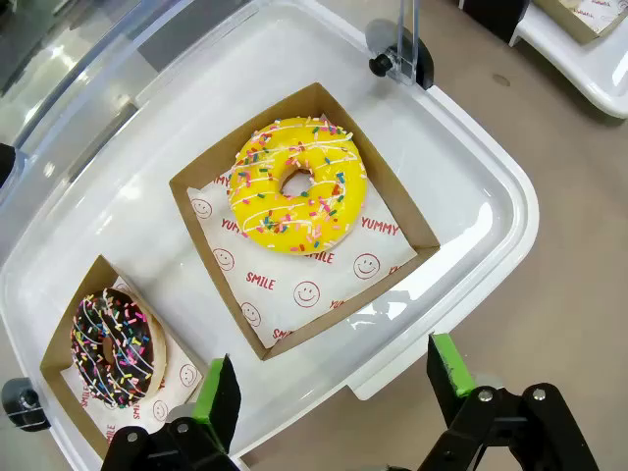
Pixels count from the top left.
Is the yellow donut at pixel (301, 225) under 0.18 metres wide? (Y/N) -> Y
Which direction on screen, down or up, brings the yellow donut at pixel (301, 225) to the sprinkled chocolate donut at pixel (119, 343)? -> down
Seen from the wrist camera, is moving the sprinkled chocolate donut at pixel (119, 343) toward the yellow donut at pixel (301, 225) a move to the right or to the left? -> right
